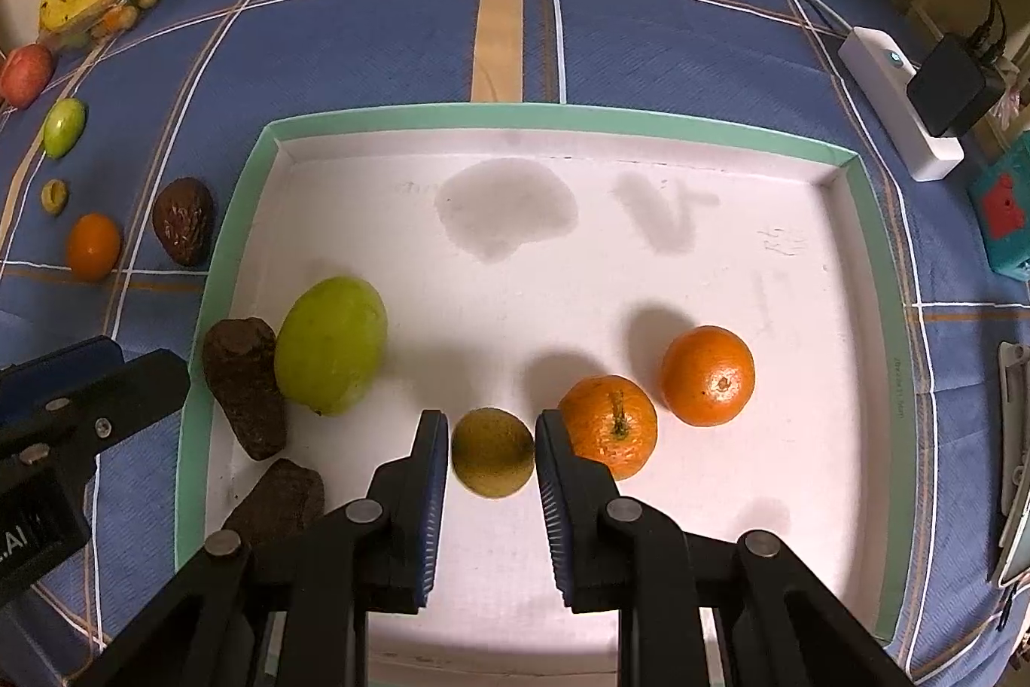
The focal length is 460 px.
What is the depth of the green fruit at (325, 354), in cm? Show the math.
Actual span ≈ 4.7 cm
Edge pixels: (302, 404), (362, 280)
Span in the image = √((362 - 302)² + (404 - 280)²) = 138 px
Depth = focal length · actual span / span in the image = 460 · 4.7 / 138 = 15.7 cm
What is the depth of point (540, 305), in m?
0.177
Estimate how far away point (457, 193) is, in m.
0.195
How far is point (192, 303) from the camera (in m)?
0.191
